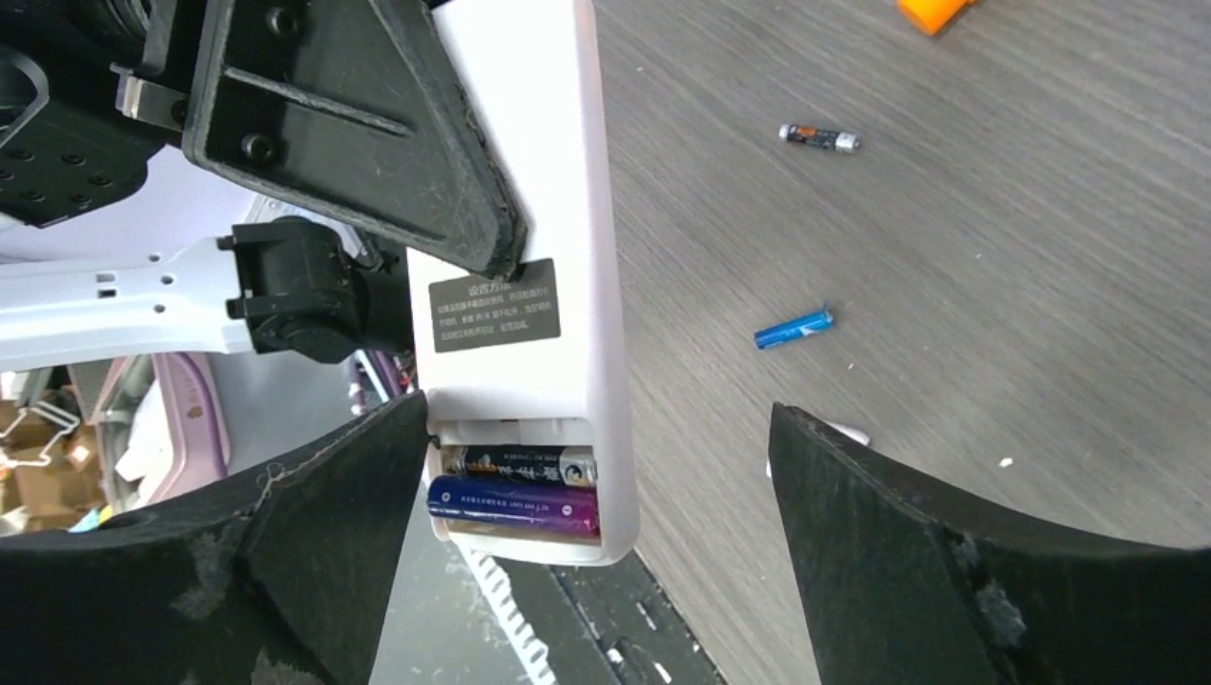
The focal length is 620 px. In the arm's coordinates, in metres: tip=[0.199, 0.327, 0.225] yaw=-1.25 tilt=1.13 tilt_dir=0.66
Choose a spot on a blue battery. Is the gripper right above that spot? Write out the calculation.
Blue battery: pixel (813, 321)
Going straight down, the gripper lands at: (596, 414)
Gap right in the image ≈ -0.005 m (measured in the arm's xy plane; from this camera angle, the point appears right of the landing spot)
Gap up in the image ≈ 0.053 m
Image right, in the arm's axes = (cos(yaw), sin(yaw)) = (cos(-1.25), sin(-1.25)) = (0.315, -0.949)
Image up, in the arm's axes = (-sin(yaw), cos(yaw)) = (0.949, 0.315)
Move = gap right * image right + gap up * image up = -0.005 * (0.315, -0.949) + 0.053 * (0.949, 0.315) = (0.049, 0.021) m
New position = tip + move = (0.199, 0.327) + (0.049, 0.021) = (0.248, 0.348) m
Length of the move = sqrt(0.049^2 + 0.021^2) = 0.053 m
Lined up (within 0.02 m)? 0.053 >= 0.02, so no
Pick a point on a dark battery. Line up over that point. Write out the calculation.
Dark battery: pixel (553, 464)
Going straight down, the gripper lands at: (596, 414)
Gap right in the image ≈ -0.001 m
Gap up in the image ≈ -0.011 m
Image right, in the arm's axes = (cos(yaw), sin(yaw)) = (cos(-1.25), sin(-1.25)) = (0.315, -0.949)
Image up, in the arm's axes = (-sin(yaw), cos(yaw)) = (0.949, 0.315)
Move = gap right * image right + gap up * image up = -0.001 * (0.315, -0.949) + (-0.011) * (0.949, 0.315) = (-0.011, -0.003) m
New position = tip + move = (0.199, 0.327) + (-0.011, -0.003) = (0.188, 0.324) m
Length of the move = sqrt((-0.011)^2 + (-0.003)^2) = 0.011 m
Already lined up (within 0.02 m)? 0.011 < 0.02, so yes
